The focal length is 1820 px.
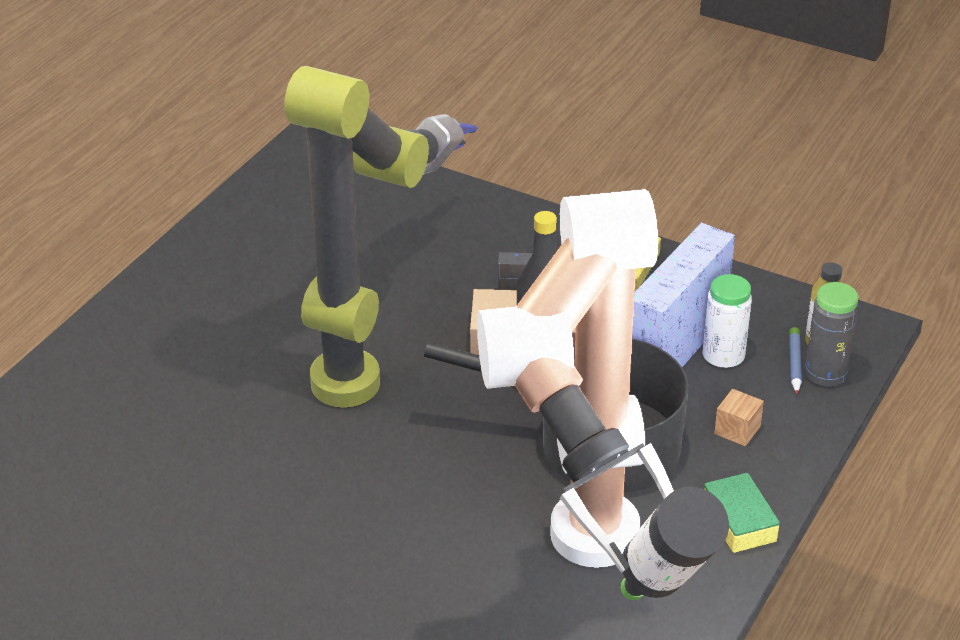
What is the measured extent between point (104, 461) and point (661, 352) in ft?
2.605

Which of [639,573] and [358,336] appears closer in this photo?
[639,573]

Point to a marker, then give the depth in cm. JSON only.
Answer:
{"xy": [795, 358], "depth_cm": 268.5}

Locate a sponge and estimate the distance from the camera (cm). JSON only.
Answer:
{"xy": [745, 512], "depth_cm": 241.5}

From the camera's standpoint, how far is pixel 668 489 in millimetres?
2050

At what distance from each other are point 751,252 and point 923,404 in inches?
24.85

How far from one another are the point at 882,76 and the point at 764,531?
2884mm

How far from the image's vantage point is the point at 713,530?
1.886 m

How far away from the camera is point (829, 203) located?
4.570 metres

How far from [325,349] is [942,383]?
1.916 m

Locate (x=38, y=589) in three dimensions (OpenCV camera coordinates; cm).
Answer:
(-57.3, 35.0, 236.7)

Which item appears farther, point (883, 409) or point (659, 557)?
point (883, 409)

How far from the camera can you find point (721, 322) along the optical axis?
8.645ft

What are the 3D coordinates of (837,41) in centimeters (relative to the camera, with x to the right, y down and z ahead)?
(100.0, -77.9, 510.1)

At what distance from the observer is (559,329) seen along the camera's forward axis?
6.756ft

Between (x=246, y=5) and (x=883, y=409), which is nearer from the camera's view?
(x=883, y=409)

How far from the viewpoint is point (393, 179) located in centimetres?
256.6

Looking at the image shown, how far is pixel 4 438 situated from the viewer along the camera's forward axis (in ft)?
8.485

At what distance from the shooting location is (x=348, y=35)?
5.206 meters
